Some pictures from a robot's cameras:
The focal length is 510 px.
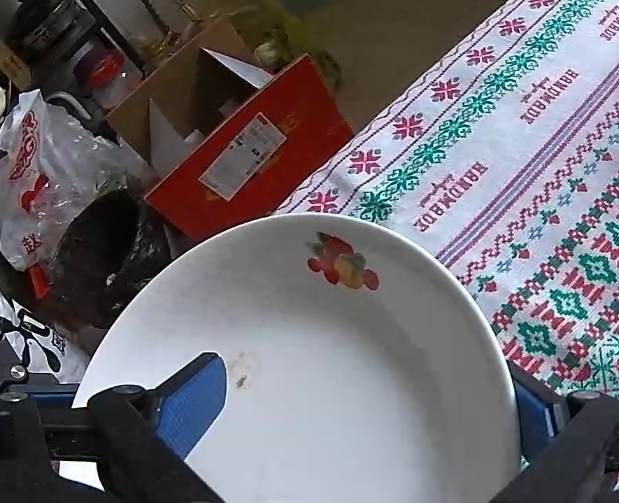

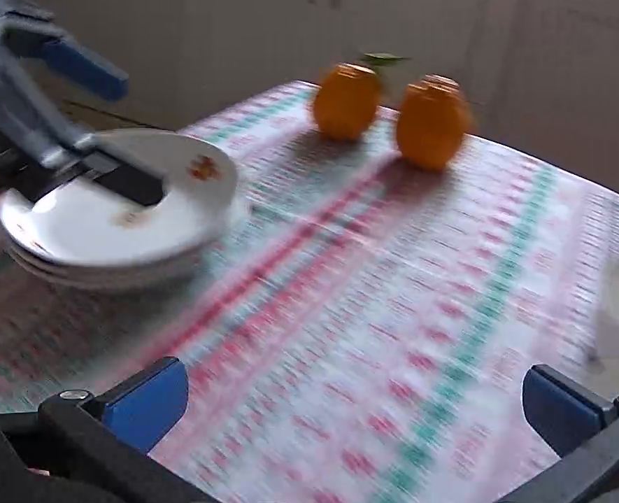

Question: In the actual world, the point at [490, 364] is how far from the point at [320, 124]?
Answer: Around 12.9 in

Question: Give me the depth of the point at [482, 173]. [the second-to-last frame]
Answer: Around 8.3 in

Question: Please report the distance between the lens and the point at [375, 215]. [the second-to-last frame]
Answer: Around 8.9 in

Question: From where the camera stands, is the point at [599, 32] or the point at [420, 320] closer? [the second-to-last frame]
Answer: The point at [420, 320]

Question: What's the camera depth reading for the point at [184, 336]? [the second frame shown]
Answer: Around 12.2 in

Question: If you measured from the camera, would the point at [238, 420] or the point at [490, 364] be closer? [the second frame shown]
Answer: The point at [238, 420]

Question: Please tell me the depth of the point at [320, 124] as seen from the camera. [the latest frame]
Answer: Around 21.4 in

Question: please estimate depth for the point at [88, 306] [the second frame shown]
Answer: Around 12.6 in

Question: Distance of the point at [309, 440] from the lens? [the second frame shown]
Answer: Around 10.2 in

